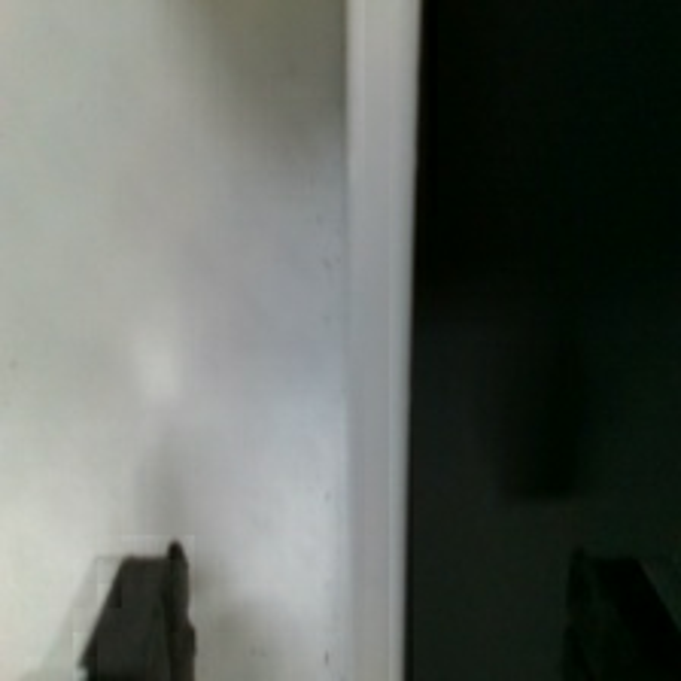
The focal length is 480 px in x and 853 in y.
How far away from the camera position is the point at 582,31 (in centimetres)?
7.6

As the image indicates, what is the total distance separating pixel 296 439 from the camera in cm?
8.3

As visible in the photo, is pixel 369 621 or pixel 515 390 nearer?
pixel 369 621

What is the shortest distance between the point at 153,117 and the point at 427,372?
0.168 ft

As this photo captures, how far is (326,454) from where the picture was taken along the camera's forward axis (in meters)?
0.084

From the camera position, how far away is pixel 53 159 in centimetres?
7.1

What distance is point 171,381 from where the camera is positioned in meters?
0.080

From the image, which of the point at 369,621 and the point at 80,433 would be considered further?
the point at 80,433

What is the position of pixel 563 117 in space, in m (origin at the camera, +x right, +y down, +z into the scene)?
(0.036, -0.020, 0.079)

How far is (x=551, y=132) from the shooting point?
79mm

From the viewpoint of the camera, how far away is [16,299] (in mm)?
78

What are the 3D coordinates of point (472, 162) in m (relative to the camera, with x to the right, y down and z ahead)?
(0.020, -0.016, 0.077)

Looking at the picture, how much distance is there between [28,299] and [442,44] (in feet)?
0.224

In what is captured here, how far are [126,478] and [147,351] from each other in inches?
0.65

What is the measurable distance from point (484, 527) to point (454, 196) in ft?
0.127

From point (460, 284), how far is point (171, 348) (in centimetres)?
4.9

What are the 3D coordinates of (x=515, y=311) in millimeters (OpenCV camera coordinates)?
(30, -2, 86)

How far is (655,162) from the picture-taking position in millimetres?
81

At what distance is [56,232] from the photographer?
74 millimetres

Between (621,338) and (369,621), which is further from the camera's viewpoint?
(621,338)

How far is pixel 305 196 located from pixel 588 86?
4.7 centimetres
